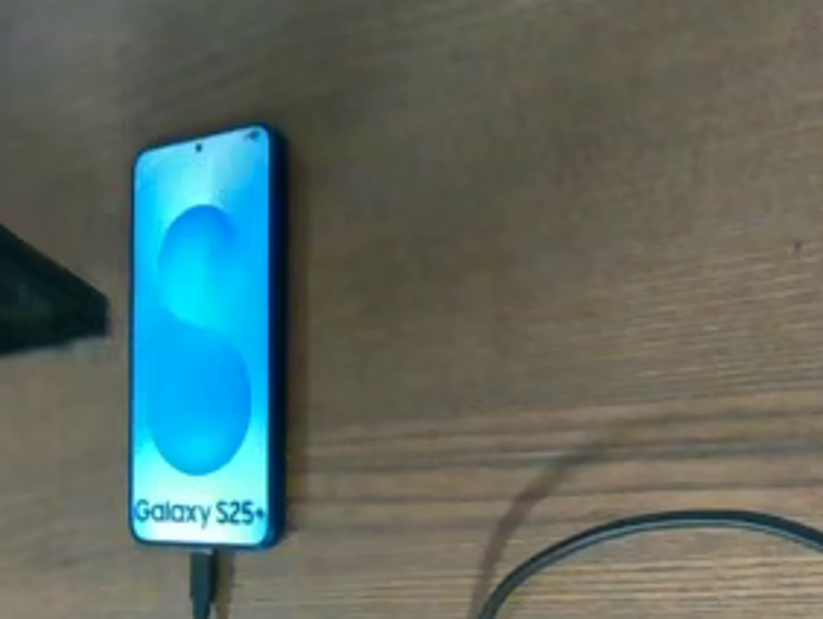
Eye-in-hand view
Determine the length of the phone.
A. 10.9 cm B. 15.6 cm
Answer: B
What distance separates the phone from the camera?
A. 36.3 cm B. 73.9 cm
Answer: A
